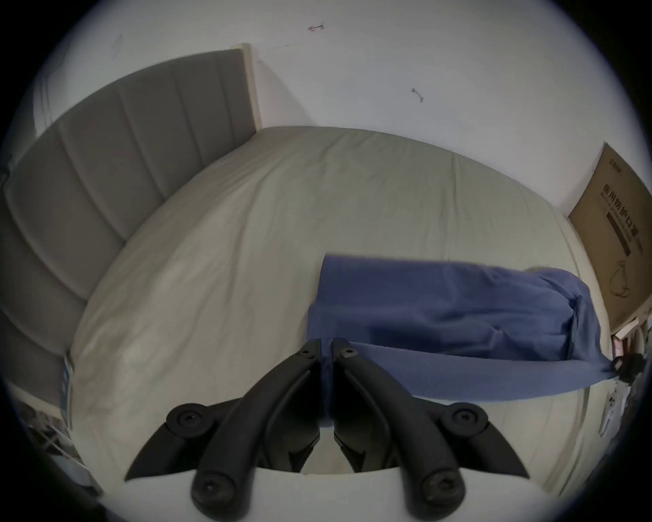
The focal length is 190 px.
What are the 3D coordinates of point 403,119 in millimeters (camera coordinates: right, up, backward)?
(263, 485, -509)

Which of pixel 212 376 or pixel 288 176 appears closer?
pixel 212 376

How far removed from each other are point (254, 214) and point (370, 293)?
0.21m

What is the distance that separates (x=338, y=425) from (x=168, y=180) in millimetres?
566

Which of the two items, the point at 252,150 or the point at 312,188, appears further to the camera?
the point at 252,150

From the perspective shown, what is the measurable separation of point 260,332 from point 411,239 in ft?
0.74

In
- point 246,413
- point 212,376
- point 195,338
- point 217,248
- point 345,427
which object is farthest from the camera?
point 217,248

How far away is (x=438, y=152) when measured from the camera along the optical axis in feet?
1.56

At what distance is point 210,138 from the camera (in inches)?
16.71

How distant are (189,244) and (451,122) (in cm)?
79.9

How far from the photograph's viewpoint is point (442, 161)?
432 mm

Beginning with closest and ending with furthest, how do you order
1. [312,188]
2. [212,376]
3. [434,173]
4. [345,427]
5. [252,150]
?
[345,427], [212,376], [312,188], [434,173], [252,150]

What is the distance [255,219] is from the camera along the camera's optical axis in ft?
0.92

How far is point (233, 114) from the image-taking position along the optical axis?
1.534 ft

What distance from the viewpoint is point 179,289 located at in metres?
0.21

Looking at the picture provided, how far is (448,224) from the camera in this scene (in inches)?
10.85

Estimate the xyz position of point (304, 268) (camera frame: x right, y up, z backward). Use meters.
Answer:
(-0.026, -0.008, -0.226)

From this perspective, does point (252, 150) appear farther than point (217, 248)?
Yes

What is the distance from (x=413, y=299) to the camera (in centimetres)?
20.0

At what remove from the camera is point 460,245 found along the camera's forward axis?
0.25m

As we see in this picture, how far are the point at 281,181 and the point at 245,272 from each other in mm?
206

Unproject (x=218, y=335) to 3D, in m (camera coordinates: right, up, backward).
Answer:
(-0.114, -0.078, -0.176)

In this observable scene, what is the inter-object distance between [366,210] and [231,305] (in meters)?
0.23
